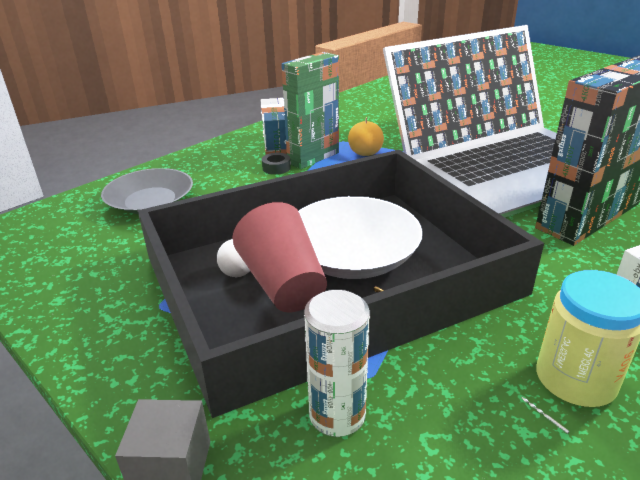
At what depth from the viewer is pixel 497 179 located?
88.7 cm

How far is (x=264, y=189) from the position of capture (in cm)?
75.6

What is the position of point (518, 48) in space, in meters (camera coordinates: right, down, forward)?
(0.380, -0.366, 1.035)

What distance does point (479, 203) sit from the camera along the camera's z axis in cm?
69.5

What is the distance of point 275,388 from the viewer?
1.746ft

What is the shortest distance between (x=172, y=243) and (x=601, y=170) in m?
0.569

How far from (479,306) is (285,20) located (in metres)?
3.036

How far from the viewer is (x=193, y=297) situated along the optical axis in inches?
26.03

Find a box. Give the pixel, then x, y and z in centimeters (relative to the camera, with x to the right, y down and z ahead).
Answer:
[594,154], at (34.1, -10.6, 67.3)

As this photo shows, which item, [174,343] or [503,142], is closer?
[174,343]

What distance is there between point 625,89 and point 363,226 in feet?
1.183

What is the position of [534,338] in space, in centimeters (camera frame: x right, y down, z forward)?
(23.6, 10.8, 59.4)

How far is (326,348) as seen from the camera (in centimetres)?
43.1

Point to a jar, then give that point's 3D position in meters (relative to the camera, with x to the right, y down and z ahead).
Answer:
(590, 338), at (0.234, 0.085, 0.468)

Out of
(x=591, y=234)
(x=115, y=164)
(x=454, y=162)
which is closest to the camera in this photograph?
(x=591, y=234)

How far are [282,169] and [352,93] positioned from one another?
455mm

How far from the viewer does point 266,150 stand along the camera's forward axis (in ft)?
3.236

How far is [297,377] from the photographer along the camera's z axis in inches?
21.21
